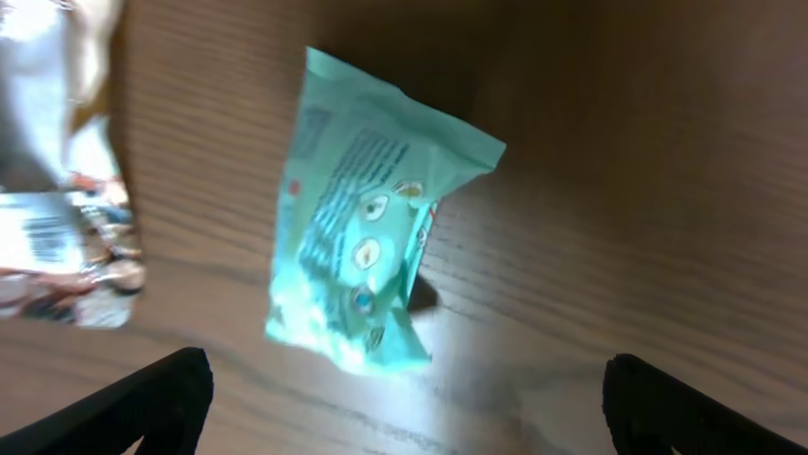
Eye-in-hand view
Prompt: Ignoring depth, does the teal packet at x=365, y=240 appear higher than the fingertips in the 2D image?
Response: Yes.

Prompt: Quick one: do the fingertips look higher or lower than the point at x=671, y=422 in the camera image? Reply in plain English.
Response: The fingertips are higher in the camera image.

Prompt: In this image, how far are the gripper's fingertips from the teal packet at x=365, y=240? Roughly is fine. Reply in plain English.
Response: The teal packet at x=365, y=240 sits 3 in from the gripper's fingertips.

